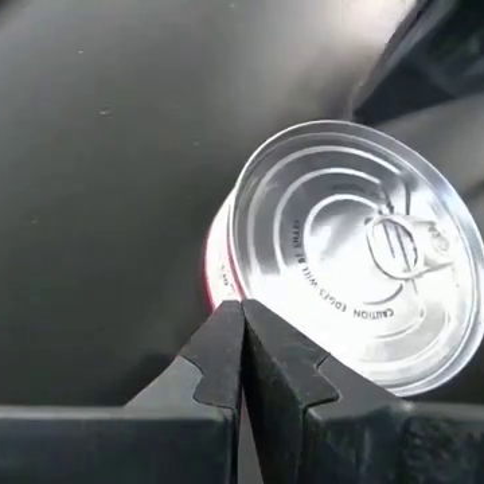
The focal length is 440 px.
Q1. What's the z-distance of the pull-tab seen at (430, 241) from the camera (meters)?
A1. 0.125 meters

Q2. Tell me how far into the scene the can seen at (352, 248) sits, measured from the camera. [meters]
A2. 0.122 meters

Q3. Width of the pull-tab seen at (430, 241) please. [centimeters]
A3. 2.3 centimeters

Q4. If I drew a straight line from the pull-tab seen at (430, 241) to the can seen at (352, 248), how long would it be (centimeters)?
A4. 2.4 centimeters

